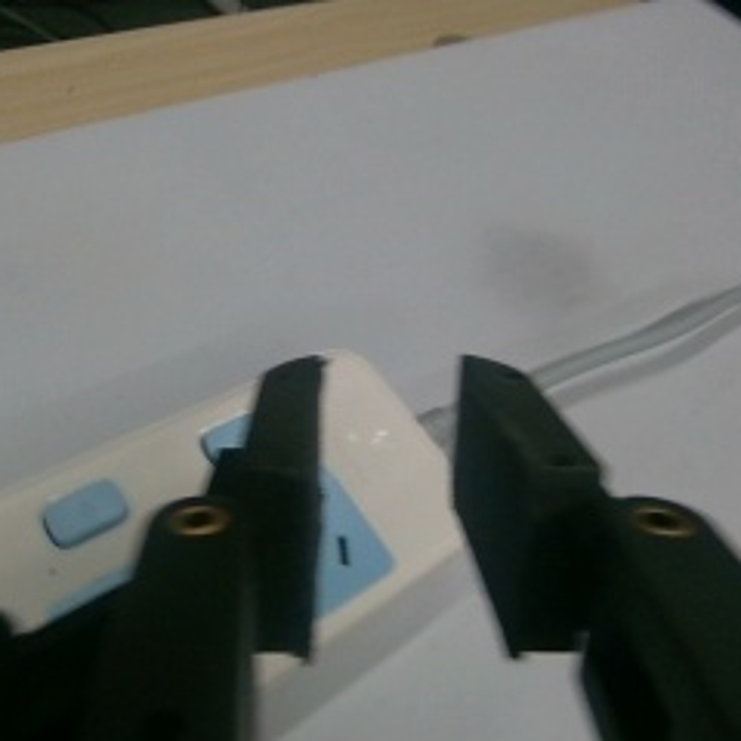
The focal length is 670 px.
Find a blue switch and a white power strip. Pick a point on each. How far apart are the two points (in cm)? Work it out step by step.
Blue switch: pixel (91, 510), depth ≈ 15.8 cm
White power strip: pixel (29, 551), depth ≈ 15.0 cm
Difference across the image ≈ 1.4 cm
Depth difference = 15.8 − 15.0 = 0.8 cm
Distance = √(difference across the image² + depth difference²) = √(1.4² + 0.8²) = 1.6 cm
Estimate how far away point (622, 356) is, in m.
0.274
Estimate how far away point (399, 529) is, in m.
0.173
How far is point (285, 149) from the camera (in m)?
0.302
